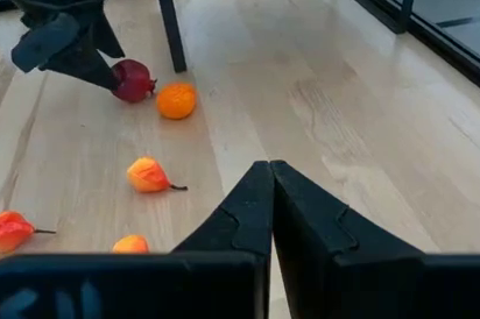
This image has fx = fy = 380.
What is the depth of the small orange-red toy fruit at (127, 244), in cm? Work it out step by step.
True size ≈ 2.3 cm
Endpoints: (114, 244), (147, 244)
Size in the image = 147 - 114 = 33 px
Distance = focal length * true size / size in the image = 380 * 2.3 / 33 = 26.5 cm
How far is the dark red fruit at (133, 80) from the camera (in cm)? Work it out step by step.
True size ≈ 4.7 cm
Endpoints: (133, 61), (133, 103)
Size in the image = 103 - 61 = 42 px
Distance = focal length * true size / size in the image = 380 * 4.7 / 42 = 42.5 cm
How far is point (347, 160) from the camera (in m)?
0.34
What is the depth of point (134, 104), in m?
0.43
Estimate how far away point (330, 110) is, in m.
0.40
